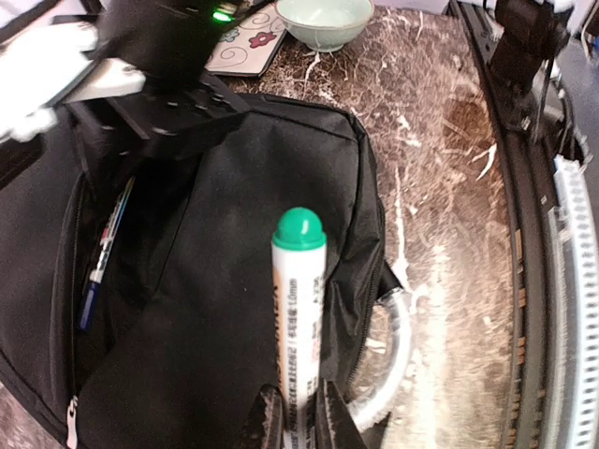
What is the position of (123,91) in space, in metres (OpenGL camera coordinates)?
(-0.063, 0.050, -0.102)

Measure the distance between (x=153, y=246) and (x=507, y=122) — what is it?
0.38 m

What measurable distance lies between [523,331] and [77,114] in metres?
0.36

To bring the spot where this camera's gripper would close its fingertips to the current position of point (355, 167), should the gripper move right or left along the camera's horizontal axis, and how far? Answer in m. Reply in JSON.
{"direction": "right", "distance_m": 0.035}

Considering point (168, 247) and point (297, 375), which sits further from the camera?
point (168, 247)

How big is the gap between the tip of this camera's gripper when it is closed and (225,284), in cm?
10.6

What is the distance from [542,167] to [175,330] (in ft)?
1.29

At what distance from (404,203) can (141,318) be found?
0.24 m

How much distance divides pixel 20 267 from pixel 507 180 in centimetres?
46.7

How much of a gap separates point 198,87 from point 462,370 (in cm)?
27.6

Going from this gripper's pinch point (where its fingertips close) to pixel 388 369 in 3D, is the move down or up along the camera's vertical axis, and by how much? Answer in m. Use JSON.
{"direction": "down", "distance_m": 0.035}

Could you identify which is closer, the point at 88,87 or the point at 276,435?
the point at 276,435

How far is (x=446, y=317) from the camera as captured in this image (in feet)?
0.79

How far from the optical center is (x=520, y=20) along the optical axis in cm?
22.9

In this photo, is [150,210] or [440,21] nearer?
[150,210]

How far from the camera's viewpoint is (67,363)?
13.8 centimetres

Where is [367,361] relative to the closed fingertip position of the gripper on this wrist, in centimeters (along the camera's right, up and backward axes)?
(5.8, -5.4, -14.3)

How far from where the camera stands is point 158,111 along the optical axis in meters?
0.11

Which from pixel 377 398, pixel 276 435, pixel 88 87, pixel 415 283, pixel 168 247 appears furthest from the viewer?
pixel 415 283

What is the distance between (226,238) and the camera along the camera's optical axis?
0.20m

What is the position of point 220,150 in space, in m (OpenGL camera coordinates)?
(-0.046, 0.049, -0.201)

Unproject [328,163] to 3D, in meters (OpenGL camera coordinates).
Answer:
(0.022, 0.037, -0.188)

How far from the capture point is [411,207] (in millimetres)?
281

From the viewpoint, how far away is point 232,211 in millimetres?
198

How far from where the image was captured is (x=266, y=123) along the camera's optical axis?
19.4 cm

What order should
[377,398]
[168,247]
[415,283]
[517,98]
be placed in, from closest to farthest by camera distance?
[377,398] → [168,247] → [415,283] → [517,98]

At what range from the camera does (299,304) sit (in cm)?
7.0
